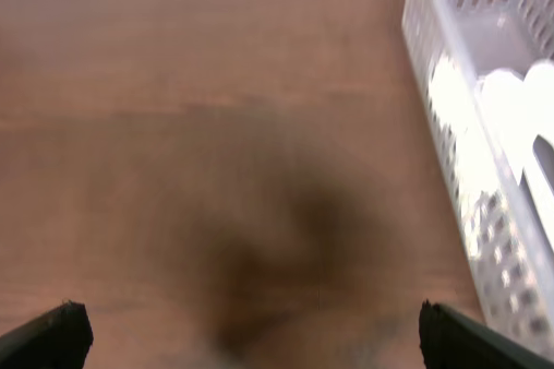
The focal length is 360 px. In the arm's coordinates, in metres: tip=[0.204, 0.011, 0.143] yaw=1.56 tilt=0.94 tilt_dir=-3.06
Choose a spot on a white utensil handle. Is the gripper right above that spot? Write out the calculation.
White utensil handle: pixel (551, 214)
Going straight down, the gripper lands at: (278, 355)
Offset right in the picture ≈ 0.197 m
Offset up in the picture ≈ 0.090 m
Picture right, in the arm's axes = (cos(yaw), sin(yaw)) = (cos(1.56), sin(1.56)) = (0.011, 1.000)
Picture up, in the arm's axes = (-sin(yaw), cos(yaw)) = (-1.000, 0.011)
Move = offset right × picture right + offset up × picture up = 0.197 × (0.011, 1.000) + 0.090 × (-1.000, 0.011) = (-0.088, 0.198) m
Goal = tip + move = (0.204, 0.011) + (-0.088, 0.198) = (0.116, 0.209) m
Distance to move = √((-0.088)² + 0.198²) = 0.217 m
Lined up (within 0.02 m)? 0.217 ≥ 0.02, so no
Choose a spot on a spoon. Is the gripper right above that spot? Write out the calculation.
Spoon: pixel (507, 108)
Going straight down, the gripper lands at: (278, 355)
Offset right in the picture ≈ 0.196 m
Offset up in the picture ≈ 0.185 m
Picture right, in the arm's axes = (cos(yaw), sin(yaw)) = (cos(1.56), sin(1.56)) = (0.011, 1.000)
Picture up, in the arm's axes = (-sin(yaw), cos(yaw)) = (-1.000, 0.011)
Move = offset right × picture right + offset up × picture up = 0.196 × (0.011, 1.000) + 0.185 × (-1.000, 0.011) = (-0.183, 0.198) m
Goal = tip + move = (0.204, 0.011) + (-0.183, 0.198) = (0.021, 0.209) m
Distance to move = √((-0.183)² + 0.198²) = 0.270 m
Lined up (within 0.02 m)? 0.270 ≥ 0.02, so no
